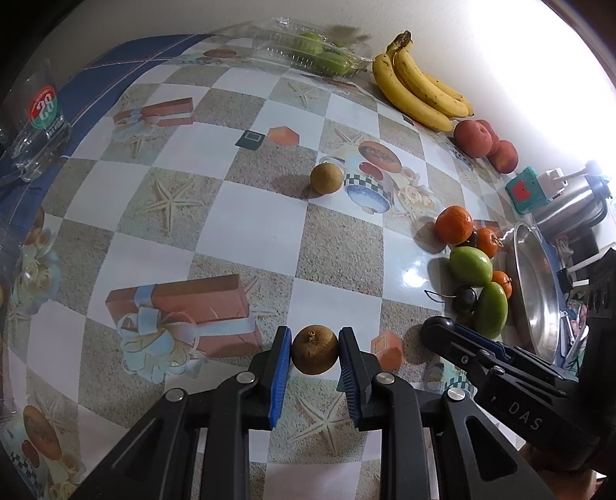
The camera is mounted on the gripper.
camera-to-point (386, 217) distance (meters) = 0.201
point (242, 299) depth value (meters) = 0.141
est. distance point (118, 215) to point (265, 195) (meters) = 0.116
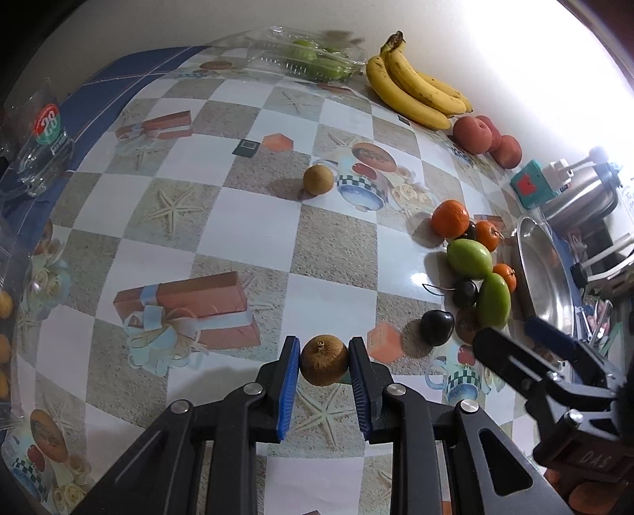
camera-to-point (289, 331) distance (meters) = 0.155
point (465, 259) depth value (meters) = 0.194
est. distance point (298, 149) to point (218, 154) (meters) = 0.077
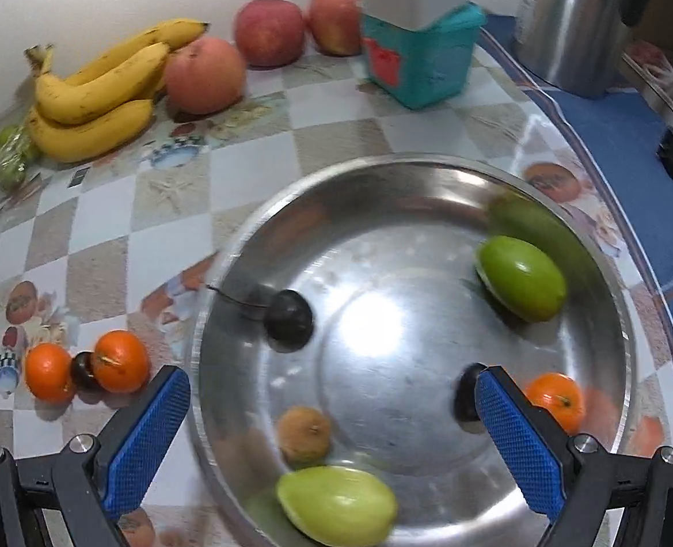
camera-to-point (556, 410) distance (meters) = 0.137
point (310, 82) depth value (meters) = 0.292
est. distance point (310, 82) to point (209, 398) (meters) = 0.275
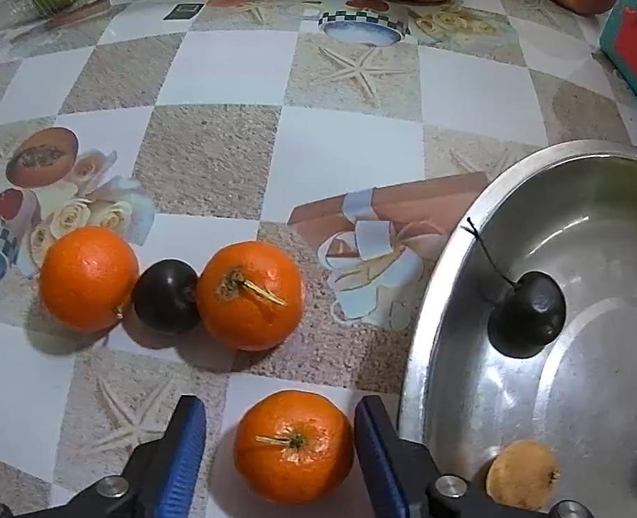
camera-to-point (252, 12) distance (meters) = 0.234
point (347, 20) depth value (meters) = 0.228
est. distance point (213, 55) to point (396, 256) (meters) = 0.153
